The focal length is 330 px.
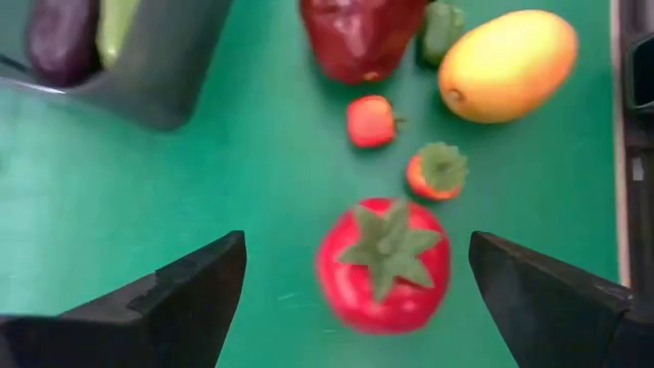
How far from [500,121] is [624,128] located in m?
0.096

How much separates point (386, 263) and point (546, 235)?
13.0 cm

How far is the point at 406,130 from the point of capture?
0.723ft

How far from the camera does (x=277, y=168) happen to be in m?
0.221

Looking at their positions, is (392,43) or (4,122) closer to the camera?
(392,43)

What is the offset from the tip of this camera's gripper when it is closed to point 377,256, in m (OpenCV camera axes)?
(0.011, 0.011, 0.034)

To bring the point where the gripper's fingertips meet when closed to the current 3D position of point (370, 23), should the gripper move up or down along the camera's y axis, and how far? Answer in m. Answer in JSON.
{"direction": "up", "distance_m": 0.103}

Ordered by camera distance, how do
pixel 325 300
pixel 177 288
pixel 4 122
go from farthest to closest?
pixel 4 122 → pixel 325 300 → pixel 177 288

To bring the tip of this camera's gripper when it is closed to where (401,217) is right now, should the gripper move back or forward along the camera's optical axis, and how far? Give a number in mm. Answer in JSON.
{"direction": "forward", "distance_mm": 39}

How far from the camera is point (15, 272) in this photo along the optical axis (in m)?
0.219

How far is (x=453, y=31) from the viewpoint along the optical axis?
205mm

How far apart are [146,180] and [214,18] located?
118 mm

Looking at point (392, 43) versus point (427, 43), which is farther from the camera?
point (427, 43)

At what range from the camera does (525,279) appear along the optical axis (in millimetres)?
80

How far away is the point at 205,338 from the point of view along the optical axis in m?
0.079

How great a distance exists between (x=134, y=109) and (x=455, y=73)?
0.179 metres

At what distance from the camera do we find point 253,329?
0.208 metres

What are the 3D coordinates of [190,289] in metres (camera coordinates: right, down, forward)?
(-0.031, 0.022, 0.072)

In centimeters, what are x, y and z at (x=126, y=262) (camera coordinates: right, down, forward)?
(-13.5, 4.9, 21.7)

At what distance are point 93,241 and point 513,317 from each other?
24.6cm

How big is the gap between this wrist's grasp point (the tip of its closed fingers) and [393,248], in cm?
4.1

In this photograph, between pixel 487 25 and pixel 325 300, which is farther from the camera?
pixel 325 300

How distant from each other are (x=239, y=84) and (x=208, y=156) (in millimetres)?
55

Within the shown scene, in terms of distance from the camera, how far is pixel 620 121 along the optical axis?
0.213 metres

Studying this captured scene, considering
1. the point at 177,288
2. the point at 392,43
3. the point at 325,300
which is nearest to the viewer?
the point at 177,288

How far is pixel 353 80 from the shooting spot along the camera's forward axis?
195mm

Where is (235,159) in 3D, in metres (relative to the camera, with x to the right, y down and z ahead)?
(-0.064, -0.018, 0.223)
